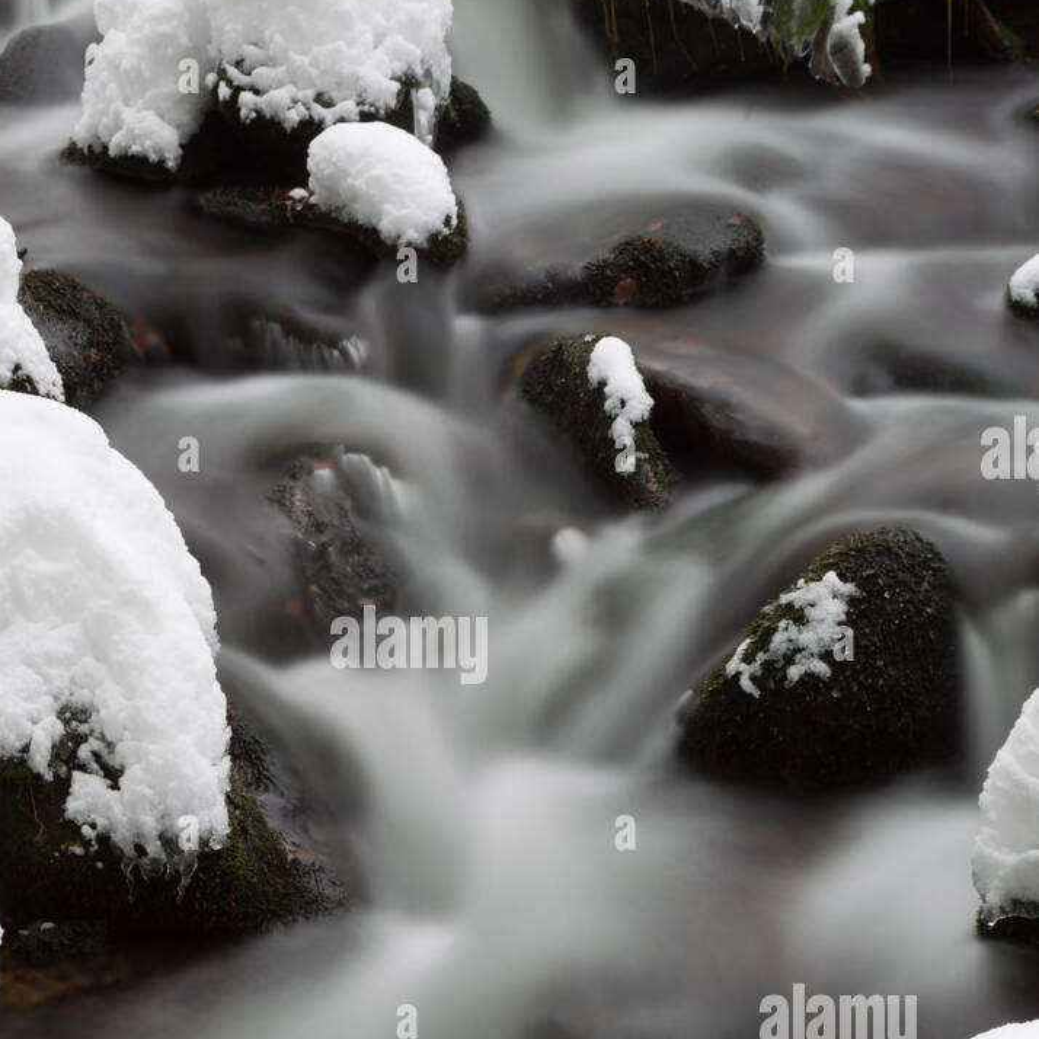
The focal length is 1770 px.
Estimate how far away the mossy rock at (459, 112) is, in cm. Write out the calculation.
Edge pixels: (454, 76), (454, 154)
Actual size ≈ 36.2 cm
Apparent size = 154 − 76 = 78 px
Depth = focal length × actual size / apparent size = 1770 × 36.2 / 78 = 821.5 cm
